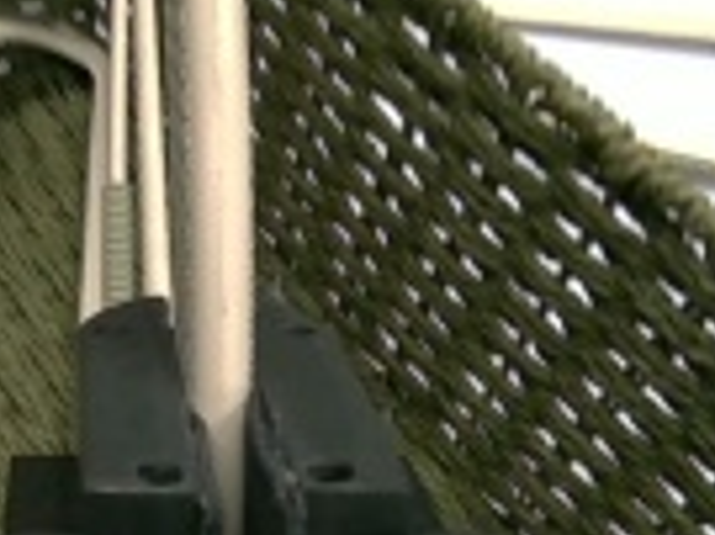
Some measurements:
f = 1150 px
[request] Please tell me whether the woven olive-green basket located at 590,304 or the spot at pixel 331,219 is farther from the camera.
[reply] The spot at pixel 331,219.
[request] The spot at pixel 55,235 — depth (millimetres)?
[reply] 330 millimetres.
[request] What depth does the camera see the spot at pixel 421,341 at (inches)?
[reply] 11.9 inches.
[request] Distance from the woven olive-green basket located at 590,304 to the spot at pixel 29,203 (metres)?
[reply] 0.168 metres.
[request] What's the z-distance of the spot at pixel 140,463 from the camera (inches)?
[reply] 3.1 inches.
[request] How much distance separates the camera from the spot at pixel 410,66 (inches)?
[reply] 10.5 inches.
